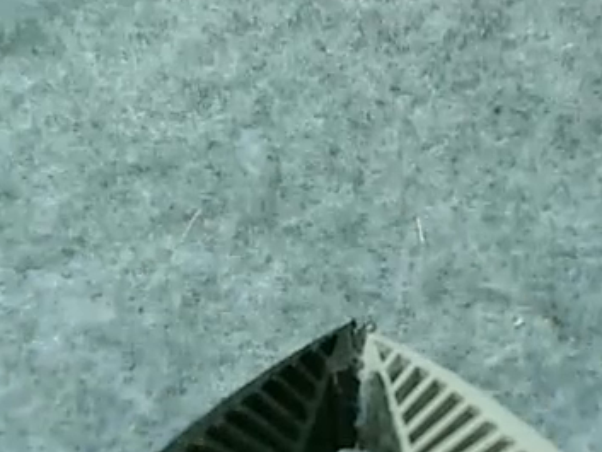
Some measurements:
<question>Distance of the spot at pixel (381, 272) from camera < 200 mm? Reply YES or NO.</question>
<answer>YES.</answer>
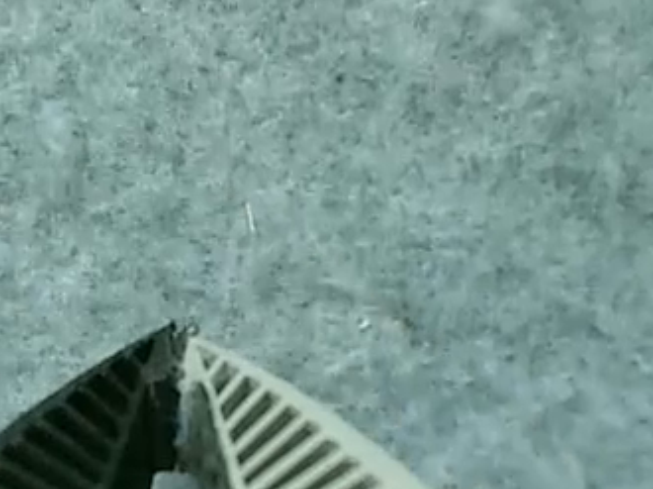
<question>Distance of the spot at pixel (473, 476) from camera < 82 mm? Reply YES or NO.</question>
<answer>NO.</answer>
